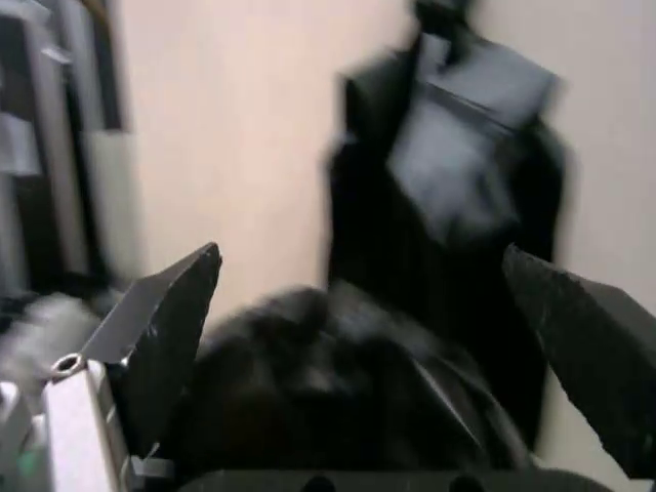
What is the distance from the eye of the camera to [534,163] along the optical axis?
31.5 centimetres

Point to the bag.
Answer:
[339,409]

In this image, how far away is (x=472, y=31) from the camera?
1.209 ft

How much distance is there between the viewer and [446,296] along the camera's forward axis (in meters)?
0.410

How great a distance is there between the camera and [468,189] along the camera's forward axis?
0.224 m

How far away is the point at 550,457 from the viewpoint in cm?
40.1

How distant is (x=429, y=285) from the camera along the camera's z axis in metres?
0.420
